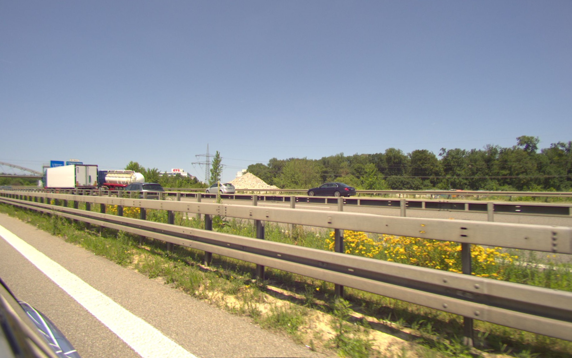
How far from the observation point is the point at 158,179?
72179 millimetres

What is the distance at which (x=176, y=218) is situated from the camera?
9895 millimetres

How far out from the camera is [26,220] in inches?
492

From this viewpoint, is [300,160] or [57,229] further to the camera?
[300,160]

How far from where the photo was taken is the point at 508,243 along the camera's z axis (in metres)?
2.28

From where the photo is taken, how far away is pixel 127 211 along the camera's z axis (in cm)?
1107

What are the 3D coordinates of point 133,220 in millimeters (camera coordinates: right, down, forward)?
(-5535, 1540, 11065)

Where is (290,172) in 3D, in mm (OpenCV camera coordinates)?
(2008, -1304, 70198)

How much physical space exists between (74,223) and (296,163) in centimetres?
5973

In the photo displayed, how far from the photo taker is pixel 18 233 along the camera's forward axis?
8.99 metres

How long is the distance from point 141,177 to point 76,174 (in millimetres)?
8165

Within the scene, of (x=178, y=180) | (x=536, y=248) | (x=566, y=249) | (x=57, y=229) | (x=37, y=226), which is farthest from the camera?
(x=178, y=180)

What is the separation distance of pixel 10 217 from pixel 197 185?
45.8 m

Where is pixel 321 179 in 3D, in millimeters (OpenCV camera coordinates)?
(9723, 350, 72648)

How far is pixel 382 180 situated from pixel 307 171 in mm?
22511

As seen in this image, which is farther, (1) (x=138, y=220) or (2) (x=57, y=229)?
(1) (x=138, y=220)

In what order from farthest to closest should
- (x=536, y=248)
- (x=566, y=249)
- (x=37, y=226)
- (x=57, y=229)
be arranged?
1. (x=37, y=226)
2. (x=57, y=229)
3. (x=536, y=248)
4. (x=566, y=249)

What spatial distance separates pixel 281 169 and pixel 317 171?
959 cm

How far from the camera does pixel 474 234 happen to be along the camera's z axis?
2.43m

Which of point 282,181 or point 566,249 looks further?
point 282,181

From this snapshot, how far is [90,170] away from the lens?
122 ft

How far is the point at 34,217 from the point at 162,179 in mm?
59690

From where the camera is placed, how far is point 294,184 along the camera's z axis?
65.1m
